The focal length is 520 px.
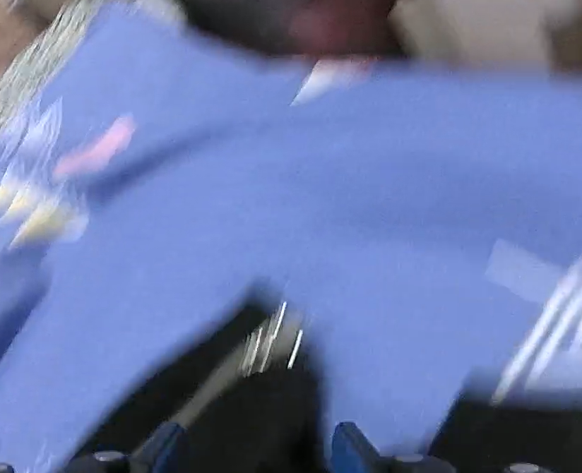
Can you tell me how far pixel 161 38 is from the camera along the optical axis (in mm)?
451

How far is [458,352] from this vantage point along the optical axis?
0.188 meters

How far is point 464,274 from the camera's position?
209mm

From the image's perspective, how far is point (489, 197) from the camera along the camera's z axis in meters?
0.226
